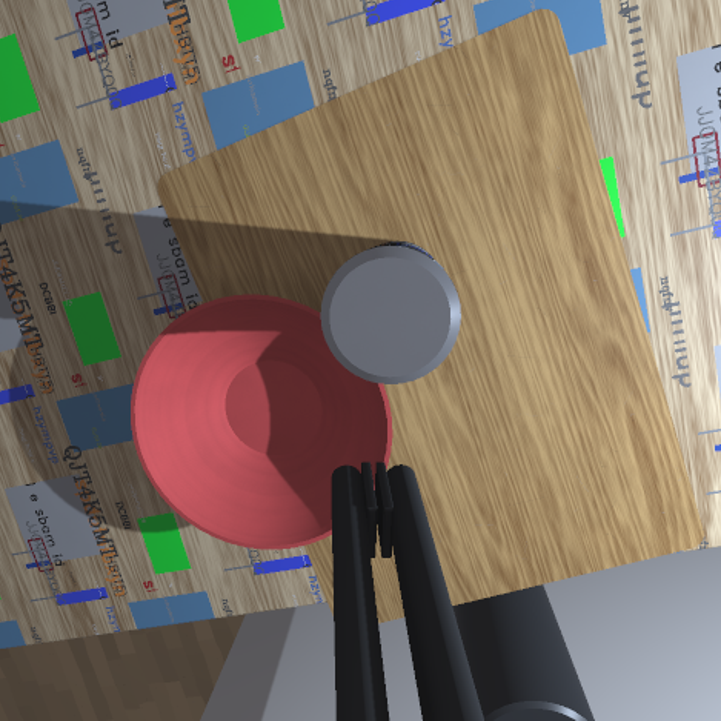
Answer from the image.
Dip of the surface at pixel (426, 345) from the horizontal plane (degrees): 0
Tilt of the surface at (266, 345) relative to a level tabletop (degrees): 37
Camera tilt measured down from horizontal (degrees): 76
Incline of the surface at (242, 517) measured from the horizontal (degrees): 42
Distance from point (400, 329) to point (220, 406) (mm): 189
